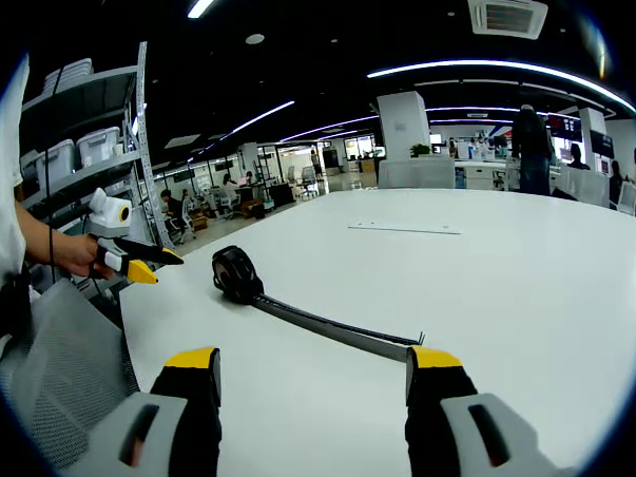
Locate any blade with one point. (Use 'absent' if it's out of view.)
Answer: (330, 329)
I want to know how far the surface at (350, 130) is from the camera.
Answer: 4.97 m
